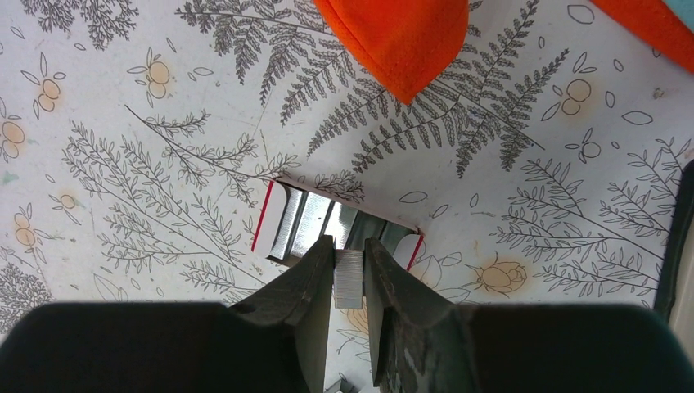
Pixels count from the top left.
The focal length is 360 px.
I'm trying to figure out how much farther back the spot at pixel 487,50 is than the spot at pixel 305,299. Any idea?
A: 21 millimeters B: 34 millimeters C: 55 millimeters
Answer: C
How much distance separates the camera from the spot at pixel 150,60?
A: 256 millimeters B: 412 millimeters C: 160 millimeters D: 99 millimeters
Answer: C
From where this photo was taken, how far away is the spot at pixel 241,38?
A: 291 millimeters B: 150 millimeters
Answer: B
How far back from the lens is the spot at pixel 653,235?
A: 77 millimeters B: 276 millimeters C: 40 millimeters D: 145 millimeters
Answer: D
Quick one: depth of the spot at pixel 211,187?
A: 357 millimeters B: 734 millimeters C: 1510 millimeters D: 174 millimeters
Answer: D
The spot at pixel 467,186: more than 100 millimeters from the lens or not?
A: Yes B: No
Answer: A
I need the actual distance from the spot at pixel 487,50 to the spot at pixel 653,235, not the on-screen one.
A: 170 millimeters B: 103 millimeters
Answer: B
